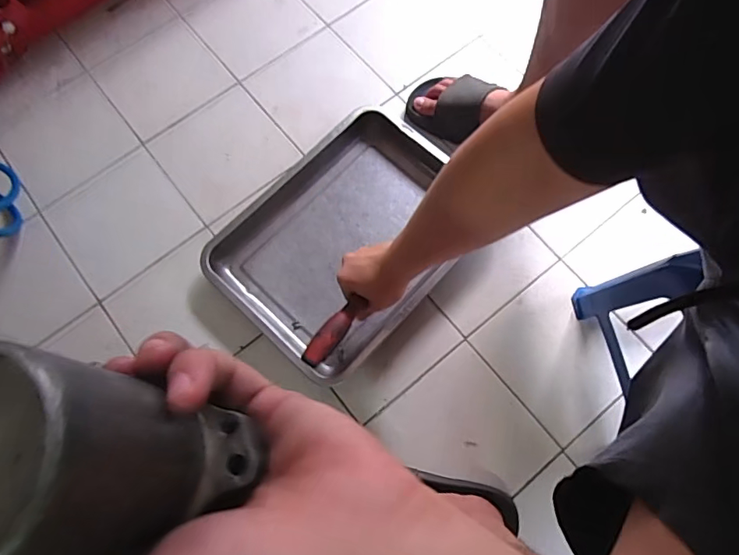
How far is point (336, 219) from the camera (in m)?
0.73
